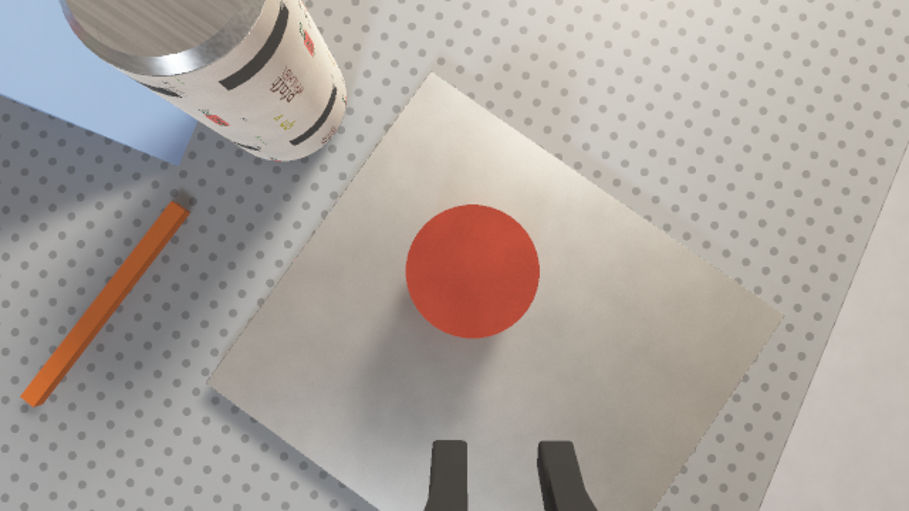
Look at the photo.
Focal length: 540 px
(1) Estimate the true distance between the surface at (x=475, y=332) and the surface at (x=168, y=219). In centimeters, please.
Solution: Around 17.4 cm
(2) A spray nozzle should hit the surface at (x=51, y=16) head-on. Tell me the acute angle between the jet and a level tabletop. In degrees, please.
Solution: Around 40 degrees
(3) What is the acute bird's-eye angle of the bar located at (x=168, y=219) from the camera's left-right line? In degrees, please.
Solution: Around 53 degrees
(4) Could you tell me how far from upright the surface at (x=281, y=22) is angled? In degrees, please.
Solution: Around 0 degrees
